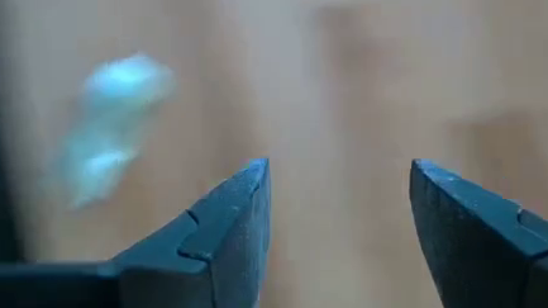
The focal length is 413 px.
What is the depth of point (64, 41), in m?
0.18
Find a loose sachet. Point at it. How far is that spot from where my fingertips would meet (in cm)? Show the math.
Where the fingertips would meet: pixel (345, 174), depth: about 10.9 cm
Loose sachet: pixel (108, 122), depth: about 17.6 cm
Ahead = object depth - fingertip depth = 17.6 - 10.9 = 6.7 cm
Right of the fingertips: about -9.5 cm
Down from the fingertips: about -1.1 cm
Total distance = sqrt(ahead^2 + right^2 + down^2) = sqrt(6.7^2 + (-9.5)^2 + (-1.1)^2) = 11.7 cm
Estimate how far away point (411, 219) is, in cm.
17.8
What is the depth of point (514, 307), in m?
0.06
